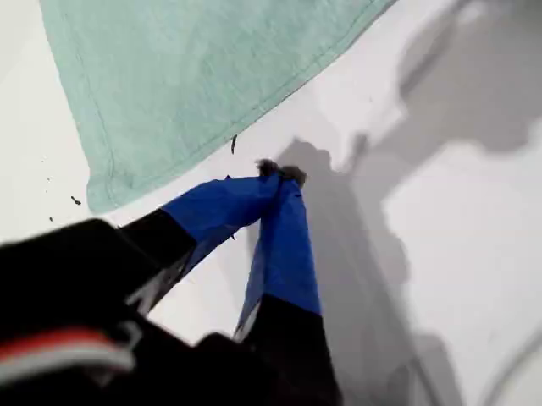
The depth at pixel x=388, y=265 is 17.3 cm.
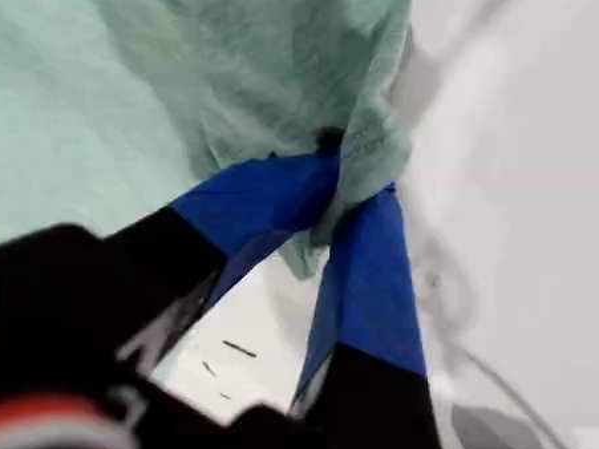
The depth at pixel x=586, y=290 is 22.1 cm.
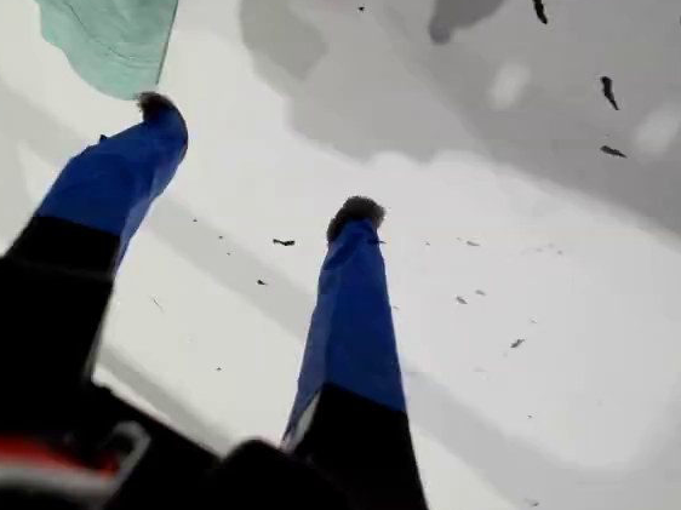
The depth at pixel x=315, y=240 is 22.4 cm.
